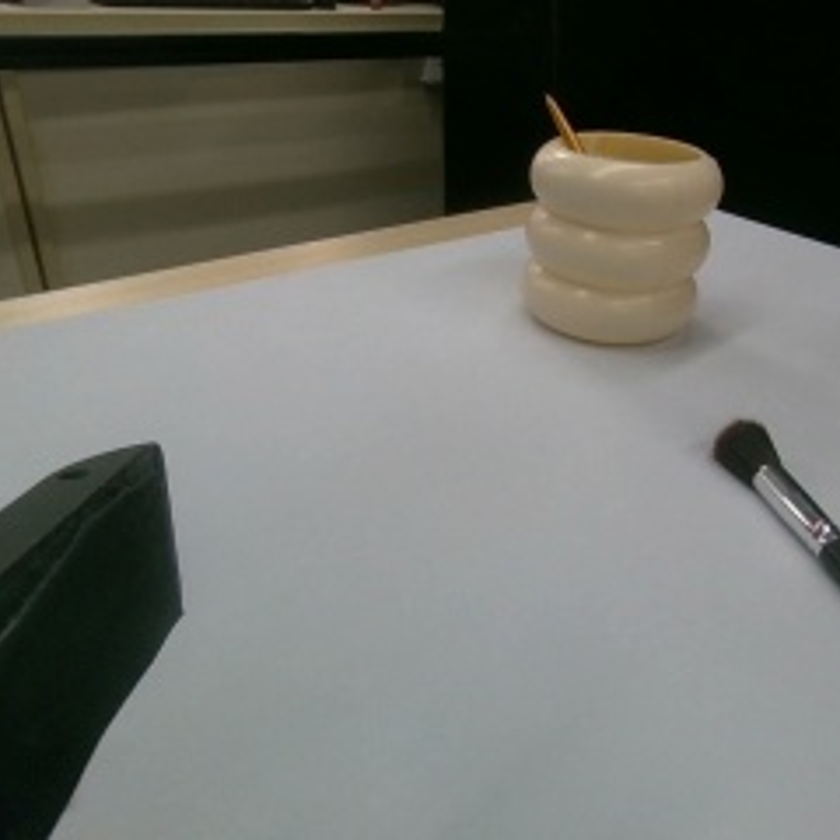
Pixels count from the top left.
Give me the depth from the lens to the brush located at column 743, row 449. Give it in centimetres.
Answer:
31.7 centimetres
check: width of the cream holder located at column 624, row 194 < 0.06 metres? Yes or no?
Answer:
no
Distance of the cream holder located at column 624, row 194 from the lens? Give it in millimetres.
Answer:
378 millimetres
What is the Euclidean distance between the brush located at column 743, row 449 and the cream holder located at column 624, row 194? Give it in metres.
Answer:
0.144 metres
